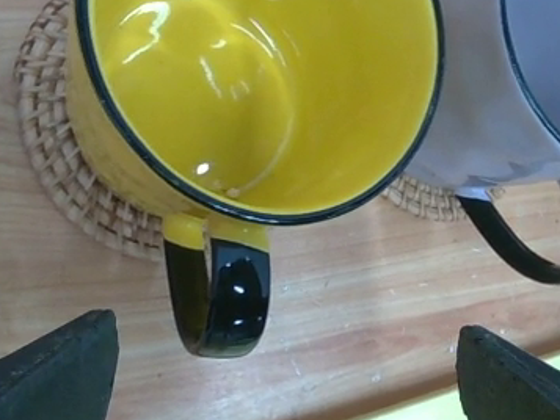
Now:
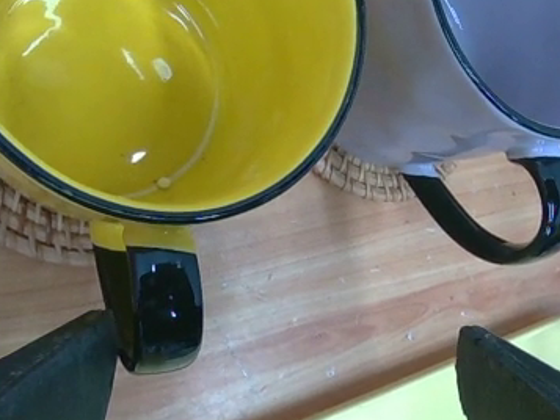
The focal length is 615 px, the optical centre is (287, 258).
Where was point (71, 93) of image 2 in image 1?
[163, 104]
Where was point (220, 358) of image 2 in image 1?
[276, 356]
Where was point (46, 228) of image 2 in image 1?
[132, 225]
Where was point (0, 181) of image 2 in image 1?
[96, 180]
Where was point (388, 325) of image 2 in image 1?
[432, 337]
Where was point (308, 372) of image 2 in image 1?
[355, 375]
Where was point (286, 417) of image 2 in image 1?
[333, 416]
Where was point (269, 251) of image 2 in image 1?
[327, 260]
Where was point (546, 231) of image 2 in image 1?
out of view
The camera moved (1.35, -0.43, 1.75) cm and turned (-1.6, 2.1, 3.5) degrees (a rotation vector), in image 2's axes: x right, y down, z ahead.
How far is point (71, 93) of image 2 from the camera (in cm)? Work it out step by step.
Match in image 1: (163, 104)
Lens distortion: small
Without the rotation = (163, 104) rotated by (1.6, -2.1, -3.5) degrees = (128, 93)
Shift in x = 128 - 71 = 57 px
Pixels from centre = 128 - 287 = -159 px
Depth = (focal length * move right - pixels from centre * move ahead) / shift = (615 * 1.35 - (-159) * 1.75) / 57 = (830.25 - (-278.25)) / 57 = 1108.5 / 57 = 19.4 cm
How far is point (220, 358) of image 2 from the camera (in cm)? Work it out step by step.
Match in image 1: (276, 356)
Lens distortion: small
Without the rotation = (276, 356) rotated by (1.6, -2.1, -3.5) degrees = (259, 340)
Shift in x = 259 - 220 = 39 px
Pixels from centre = 259 - 287 = -28 px
Depth = (focal length * move right - pixels from centre * move ahead) / shift = (615 * 1.35 - (-28) * 1.75) / 39 = (830.25 - (-49)) / 39 = 879.25 / 39 = 22.5 cm
